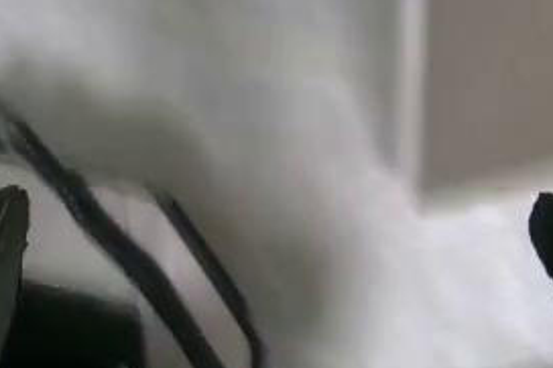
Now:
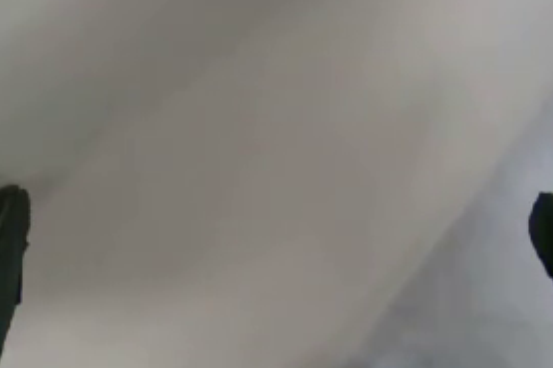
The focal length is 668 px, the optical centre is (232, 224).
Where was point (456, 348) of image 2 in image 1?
[284, 77]
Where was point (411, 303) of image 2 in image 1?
[253, 38]
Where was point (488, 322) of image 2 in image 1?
[314, 58]
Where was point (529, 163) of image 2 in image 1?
out of view
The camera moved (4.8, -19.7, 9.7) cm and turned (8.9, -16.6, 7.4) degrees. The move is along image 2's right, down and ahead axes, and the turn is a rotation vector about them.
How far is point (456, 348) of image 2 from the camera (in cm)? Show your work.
Match in image 1: (284, 77)
Lens distortion: small
Without the rotation = (284, 77) rotated by (-8.9, 16.6, -7.4) degrees = (471, 159)
Parallax in y = 159 − 348 = -189 px
Pixels from centre = 159 − 224 = -65 px
Depth = (focal length × move down − pixels from centre × move ahead) / parallax = (668 × (-19.7) − (-65) × 9.7) / (-189) = (-13159.6 − (-630.5)) / (-189) = -12529.1 / (-189) = 66.3 cm
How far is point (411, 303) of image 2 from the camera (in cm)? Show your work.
Match in image 1: (253, 38)
Lens distortion: small
Without the rotation = (253, 38) rotated by (-8.9, 16.6, -7.4) degrees = (432, 126)
Parallax in y = 126 − 303 = -177 px
Pixels from centre = 126 − 224 = -98 px
Depth = (focal length × move down − pixels from centre × move ahead) / parallax = (668 × (-19.7) − (-98) × 9.7) / (-177) = (-13159.6 − (-950.6)) / (-177) = -12209 / (-177) = 69.0 cm
